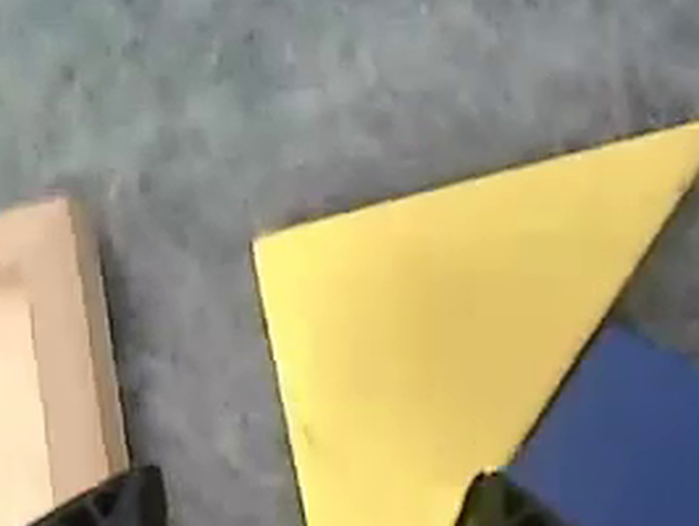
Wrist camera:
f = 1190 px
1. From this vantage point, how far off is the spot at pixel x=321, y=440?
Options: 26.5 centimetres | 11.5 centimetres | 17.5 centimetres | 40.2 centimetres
17.5 centimetres
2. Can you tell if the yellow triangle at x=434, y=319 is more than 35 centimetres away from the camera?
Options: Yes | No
No
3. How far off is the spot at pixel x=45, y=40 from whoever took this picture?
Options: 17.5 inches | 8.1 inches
8.1 inches
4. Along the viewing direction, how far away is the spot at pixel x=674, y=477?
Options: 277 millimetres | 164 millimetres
164 millimetres
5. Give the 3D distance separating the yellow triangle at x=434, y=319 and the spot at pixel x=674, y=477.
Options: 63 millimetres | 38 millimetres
38 millimetres
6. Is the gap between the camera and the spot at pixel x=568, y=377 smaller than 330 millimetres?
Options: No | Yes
Yes
